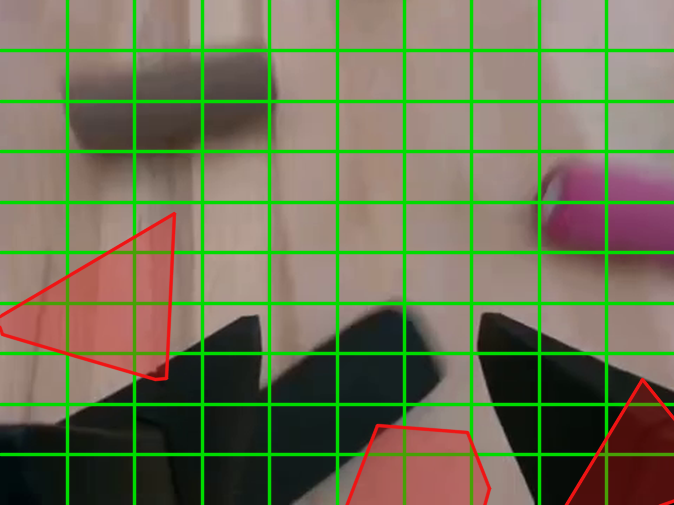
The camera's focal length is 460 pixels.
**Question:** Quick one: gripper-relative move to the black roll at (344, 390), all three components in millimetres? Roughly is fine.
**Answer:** About 3 mm left, 56 mm down and 52 mm forward.

